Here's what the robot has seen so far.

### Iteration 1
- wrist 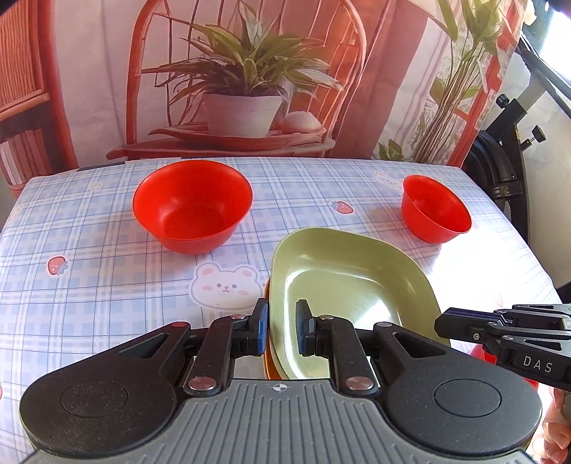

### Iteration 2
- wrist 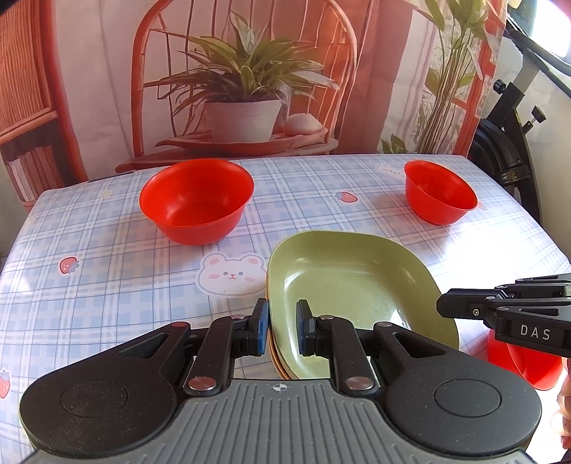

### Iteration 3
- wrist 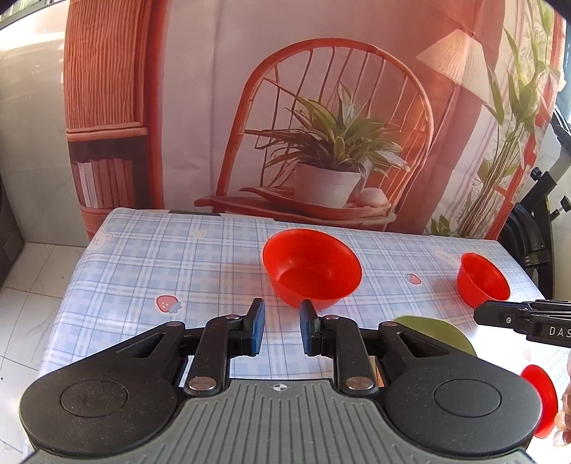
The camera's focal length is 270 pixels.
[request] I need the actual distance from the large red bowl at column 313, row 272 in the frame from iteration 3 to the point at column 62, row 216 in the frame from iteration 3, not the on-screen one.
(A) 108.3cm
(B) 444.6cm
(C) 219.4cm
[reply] A
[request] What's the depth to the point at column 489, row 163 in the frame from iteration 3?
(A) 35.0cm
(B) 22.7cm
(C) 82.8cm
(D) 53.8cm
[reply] D
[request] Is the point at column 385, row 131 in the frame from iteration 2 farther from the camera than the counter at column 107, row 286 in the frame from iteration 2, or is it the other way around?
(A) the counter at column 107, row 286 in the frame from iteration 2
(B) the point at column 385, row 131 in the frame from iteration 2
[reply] B
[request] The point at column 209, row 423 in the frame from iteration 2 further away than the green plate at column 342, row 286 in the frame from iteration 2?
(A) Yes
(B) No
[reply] B
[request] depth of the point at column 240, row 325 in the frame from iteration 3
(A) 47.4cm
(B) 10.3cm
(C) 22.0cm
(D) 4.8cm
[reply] B
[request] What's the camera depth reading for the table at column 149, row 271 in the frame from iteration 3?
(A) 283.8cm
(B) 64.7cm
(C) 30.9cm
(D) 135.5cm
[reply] C
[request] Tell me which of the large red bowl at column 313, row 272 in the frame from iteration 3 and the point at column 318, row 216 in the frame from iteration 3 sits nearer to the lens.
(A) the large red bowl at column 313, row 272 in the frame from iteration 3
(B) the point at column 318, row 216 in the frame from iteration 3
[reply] A
